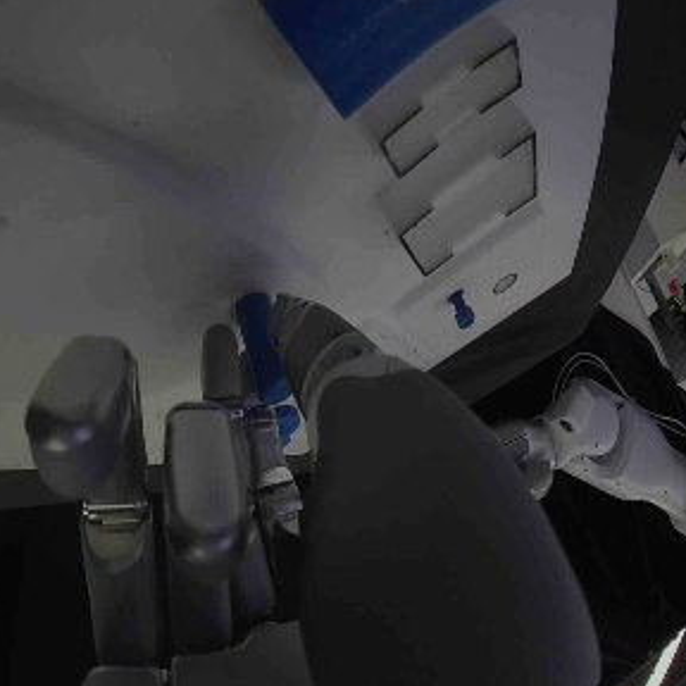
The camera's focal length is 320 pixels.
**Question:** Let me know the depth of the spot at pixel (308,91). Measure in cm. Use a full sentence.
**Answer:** Measured from the camera, the spot at pixel (308,91) is 9.2cm away.

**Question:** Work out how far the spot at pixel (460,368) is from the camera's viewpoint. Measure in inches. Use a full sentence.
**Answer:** From the viewpoint of this photo, the spot at pixel (460,368) is 16.4in away.

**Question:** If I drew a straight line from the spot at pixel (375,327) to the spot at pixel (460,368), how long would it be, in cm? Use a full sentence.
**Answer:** The distance of the spot at pixel (375,327) from the spot at pixel (460,368) is about 23.1cm.

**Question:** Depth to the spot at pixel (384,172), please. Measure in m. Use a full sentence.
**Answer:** The spot at pixel (384,172) has a depth from the camera of 0.132m.

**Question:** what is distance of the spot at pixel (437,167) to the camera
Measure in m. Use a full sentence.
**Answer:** Looking through the camera, the spot at pixel (437,167) is about 0.118m away.

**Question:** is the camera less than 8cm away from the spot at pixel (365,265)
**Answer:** no

